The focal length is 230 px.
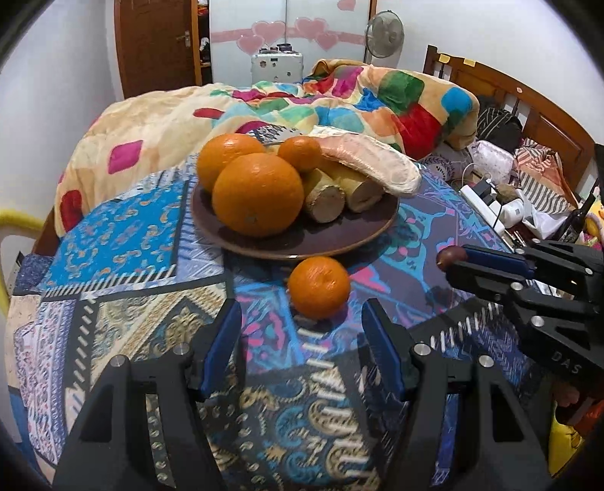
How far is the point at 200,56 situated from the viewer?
50.06 inches

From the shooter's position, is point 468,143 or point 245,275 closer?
point 245,275

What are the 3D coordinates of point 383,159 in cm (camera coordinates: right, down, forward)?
(6.6, -7.0, 17.4)

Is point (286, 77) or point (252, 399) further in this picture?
point (286, 77)

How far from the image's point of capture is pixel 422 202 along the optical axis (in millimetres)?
227

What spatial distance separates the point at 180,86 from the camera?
1749mm

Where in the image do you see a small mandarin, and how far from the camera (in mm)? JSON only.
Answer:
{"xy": [319, 286], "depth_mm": 126}

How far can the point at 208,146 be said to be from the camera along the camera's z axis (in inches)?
6.91

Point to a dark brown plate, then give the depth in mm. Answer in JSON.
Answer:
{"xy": [324, 241], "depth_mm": 173}

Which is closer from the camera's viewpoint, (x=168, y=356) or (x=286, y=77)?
(x=168, y=356)

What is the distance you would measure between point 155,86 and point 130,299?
8.668 ft

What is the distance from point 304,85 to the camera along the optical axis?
87.8 centimetres

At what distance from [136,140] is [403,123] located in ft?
2.20

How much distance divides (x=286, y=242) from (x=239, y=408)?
118 millimetres

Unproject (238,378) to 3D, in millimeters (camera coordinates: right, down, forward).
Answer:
(-36, 76, 114)

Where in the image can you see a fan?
[384, 34]

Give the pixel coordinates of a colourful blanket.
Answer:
(340,97)

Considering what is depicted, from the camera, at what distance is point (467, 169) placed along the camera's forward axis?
611mm

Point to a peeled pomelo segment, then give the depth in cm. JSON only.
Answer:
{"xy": [372, 165], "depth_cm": 17.1}

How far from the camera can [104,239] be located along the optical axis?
0.603 ft

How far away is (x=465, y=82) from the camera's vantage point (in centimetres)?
88.2

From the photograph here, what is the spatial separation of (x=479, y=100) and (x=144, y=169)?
1.45 meters
